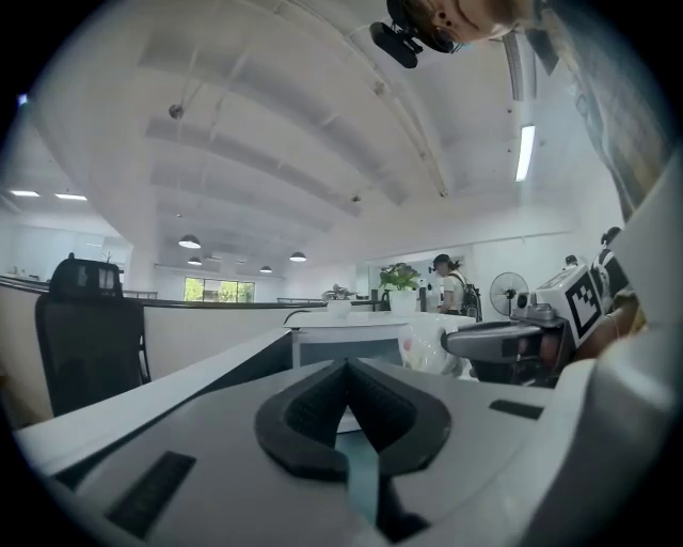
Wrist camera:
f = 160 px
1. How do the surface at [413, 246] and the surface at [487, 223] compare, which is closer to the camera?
The surface at [487, 223]
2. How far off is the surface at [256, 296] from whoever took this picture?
5.45 m
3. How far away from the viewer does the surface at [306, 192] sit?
3.68 m
